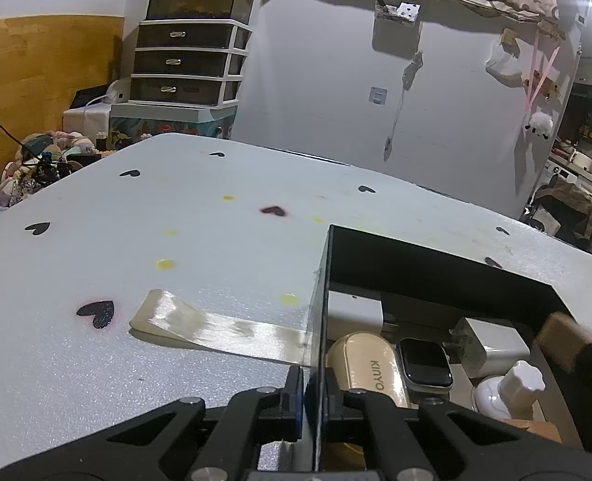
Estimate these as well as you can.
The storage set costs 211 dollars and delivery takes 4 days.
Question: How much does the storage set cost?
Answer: 211 dollars

Question: If I'm looking through this camera, how far away is the beige KINYO case at (367, 366)? Round it. Answer in a sentence.
Answer: The depth is 7 inches.

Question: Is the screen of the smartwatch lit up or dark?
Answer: Dark

Question: What's the range from the camera to the smartwatch at (422, 359)? Round it. Tell me briefly.
Answer: Roughly 9 inches.

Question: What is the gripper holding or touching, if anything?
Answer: Its fingers are on either side of the near edge of the black container, but it is not clear whether they are gripping it.

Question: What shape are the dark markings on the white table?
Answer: The dark markings are heart-shaped.

